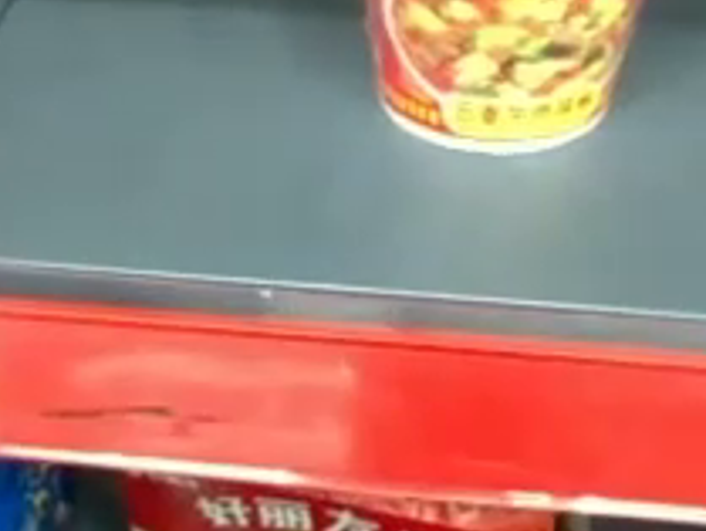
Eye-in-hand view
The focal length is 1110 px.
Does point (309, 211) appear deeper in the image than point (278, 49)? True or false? False
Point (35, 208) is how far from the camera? 287 millimeters
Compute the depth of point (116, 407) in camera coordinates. 269 millimeters
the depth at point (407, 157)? 301 millimeters
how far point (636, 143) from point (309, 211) 93 millimeters
